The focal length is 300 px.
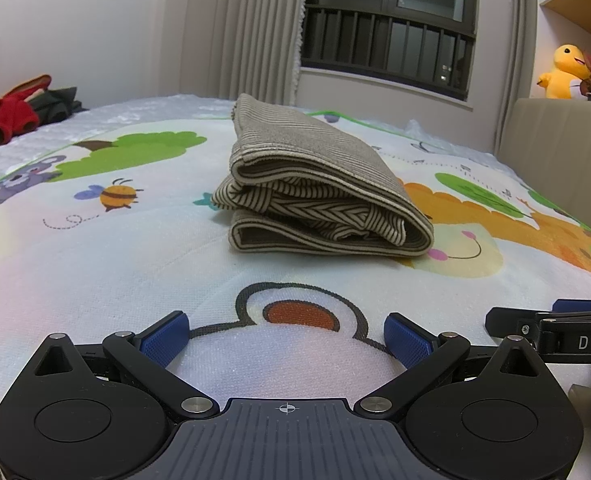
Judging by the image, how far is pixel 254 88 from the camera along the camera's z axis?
6.704 feet

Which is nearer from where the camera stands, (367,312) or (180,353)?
(180,353)

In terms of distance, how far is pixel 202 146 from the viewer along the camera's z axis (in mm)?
436

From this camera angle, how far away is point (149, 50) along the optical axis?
1415 mm

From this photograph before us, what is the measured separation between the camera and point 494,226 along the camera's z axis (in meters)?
0.315

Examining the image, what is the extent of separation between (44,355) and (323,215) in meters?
0.176

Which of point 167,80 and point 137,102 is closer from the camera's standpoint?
point 137,102

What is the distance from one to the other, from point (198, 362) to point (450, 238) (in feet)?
0.825

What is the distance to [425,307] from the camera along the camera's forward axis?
0.176 meters

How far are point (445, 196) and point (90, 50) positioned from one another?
5.553 feet

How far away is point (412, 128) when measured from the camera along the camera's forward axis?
1.075 metres

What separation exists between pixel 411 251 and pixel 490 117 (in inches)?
81.38

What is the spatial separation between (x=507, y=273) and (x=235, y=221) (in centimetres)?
24.1

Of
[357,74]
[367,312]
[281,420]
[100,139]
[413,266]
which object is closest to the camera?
[281,420]

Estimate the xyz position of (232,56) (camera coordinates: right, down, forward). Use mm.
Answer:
(-465, -1391, 1964)

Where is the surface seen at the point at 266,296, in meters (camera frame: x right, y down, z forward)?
(-0.016, 0.032, 0.168)

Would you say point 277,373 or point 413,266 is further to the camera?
point 413,266

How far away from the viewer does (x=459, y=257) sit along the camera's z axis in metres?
0.241

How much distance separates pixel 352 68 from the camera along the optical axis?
76.49 inches

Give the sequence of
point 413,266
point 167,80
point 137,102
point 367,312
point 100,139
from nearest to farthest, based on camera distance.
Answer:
point 367,312
point 413,266
point 100,139
point 137,102
point 167,80

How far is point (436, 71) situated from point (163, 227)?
227.9 cm

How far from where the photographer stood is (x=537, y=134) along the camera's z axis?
30.11 inches

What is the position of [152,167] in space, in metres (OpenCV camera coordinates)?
(-0.173, -0.088, 0.334)
